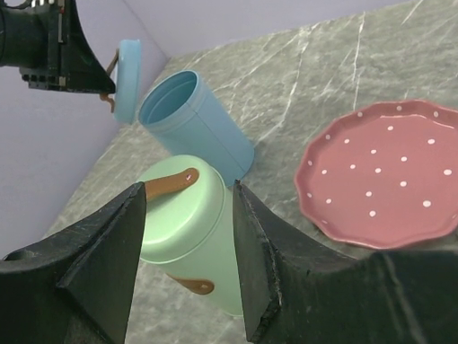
[request] Sideways adjustment for the pink plate near <387, 180>? Give it in cm. A rough figure will do.
[reply] 21 to the right
[request] gripper has to go left to reach the green lid near <180, 219>?
[reply] Yes.
[request] The brown leather strap near <173, 183> sits on which side of the fingers, left or right?
[reply] left
[request] In the direction the fingers point, how far is the green lid near <180, 219> ahead of the jaws? Give it in cm. A rough figure will do. Digits only.
[reply] 6
